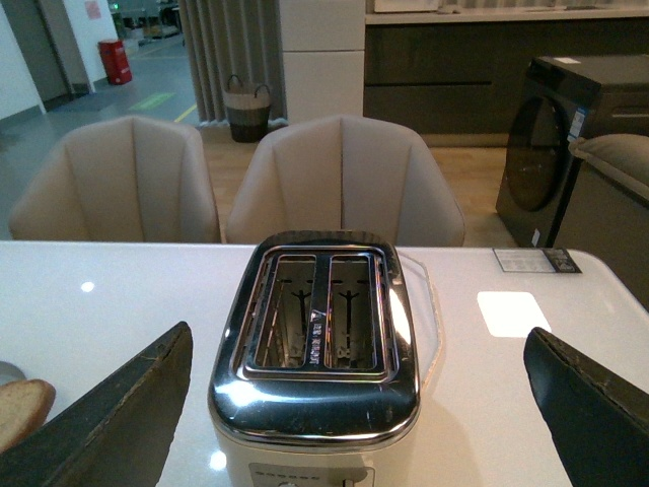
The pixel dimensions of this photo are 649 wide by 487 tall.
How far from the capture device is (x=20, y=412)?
15.92 inches

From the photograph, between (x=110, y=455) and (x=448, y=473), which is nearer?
(x=110, y=455)

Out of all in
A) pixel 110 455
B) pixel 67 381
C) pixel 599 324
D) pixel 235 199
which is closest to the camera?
pixel 110 455

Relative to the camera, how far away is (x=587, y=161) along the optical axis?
148.3cm

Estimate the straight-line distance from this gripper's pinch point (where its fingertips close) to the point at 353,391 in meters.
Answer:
0.189

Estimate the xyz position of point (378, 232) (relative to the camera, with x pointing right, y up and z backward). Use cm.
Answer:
(12.3, 3.5, -92.2)

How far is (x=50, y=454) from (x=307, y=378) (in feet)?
0.765

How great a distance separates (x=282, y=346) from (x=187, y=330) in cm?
30.9

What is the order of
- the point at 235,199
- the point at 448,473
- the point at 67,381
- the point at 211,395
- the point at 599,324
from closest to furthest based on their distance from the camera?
1. the point at 211,395
2. the point at 448,473
3. the point at 67,381
4. the point at 599,324
5. the point at 235,199

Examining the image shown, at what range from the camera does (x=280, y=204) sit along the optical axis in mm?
891

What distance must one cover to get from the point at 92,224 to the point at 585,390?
3.589 ft

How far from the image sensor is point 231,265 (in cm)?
74.1

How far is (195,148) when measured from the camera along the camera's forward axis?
92.2 centimetres

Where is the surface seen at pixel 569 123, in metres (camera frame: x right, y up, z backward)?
(0.993, 0.506, -1.622)

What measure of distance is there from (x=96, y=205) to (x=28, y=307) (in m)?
0.392

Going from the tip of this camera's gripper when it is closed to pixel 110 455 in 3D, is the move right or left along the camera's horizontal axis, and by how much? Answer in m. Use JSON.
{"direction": "left", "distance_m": 0.044}

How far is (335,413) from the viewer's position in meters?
0.260

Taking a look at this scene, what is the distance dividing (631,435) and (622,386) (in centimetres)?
1.0

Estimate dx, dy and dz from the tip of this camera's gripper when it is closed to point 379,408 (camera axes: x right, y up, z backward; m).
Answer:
(0.028, -0.082, -0.162)

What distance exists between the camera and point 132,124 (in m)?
0.958

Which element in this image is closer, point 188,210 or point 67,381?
point 67,381

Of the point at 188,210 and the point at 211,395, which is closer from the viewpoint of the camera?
the point at 211,395

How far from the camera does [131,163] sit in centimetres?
96.5

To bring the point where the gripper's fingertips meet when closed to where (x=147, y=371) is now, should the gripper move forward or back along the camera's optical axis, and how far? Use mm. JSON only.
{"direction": "back", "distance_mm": 21}

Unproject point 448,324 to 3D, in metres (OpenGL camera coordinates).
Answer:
(0.182, -0.111, -0.591)

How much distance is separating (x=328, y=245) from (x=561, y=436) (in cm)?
33.8

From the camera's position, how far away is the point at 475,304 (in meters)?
0.626
